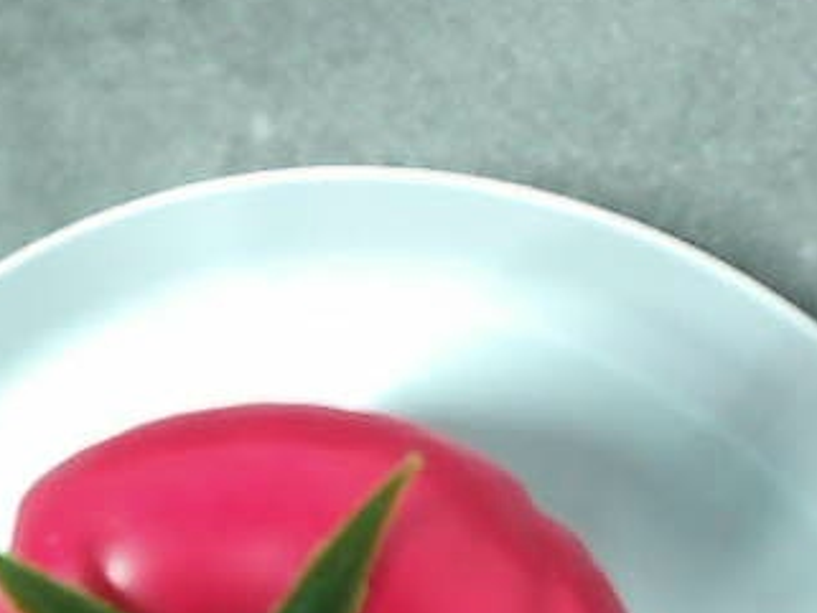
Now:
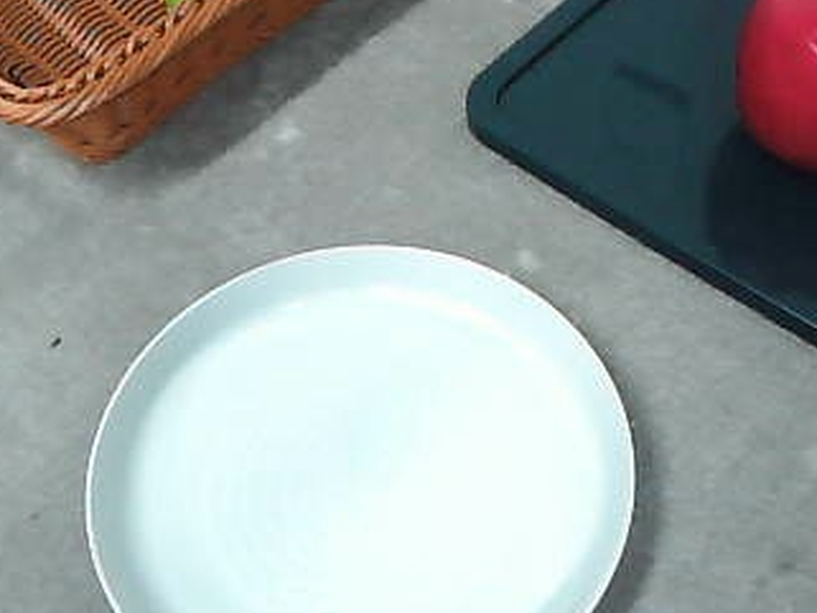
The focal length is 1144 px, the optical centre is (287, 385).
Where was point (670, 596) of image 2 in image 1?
out of view
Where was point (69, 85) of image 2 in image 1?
out of view
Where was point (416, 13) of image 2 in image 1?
out of view
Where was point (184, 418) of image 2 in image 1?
out of view
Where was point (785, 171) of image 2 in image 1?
out of view
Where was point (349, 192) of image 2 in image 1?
out of view
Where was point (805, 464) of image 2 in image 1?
out of view
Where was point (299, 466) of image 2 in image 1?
out of view
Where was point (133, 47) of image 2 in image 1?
out of view
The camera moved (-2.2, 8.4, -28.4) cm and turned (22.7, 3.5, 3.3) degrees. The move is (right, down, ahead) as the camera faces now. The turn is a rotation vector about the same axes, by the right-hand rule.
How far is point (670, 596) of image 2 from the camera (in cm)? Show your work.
Match in image 1: out of view, so can't triangulate
Estimated depth ≈ 36.6 cm
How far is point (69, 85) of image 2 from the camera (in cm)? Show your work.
Match in image 1: out of view, so can't triangulate
Estimated depth ≈ 44.7 cm
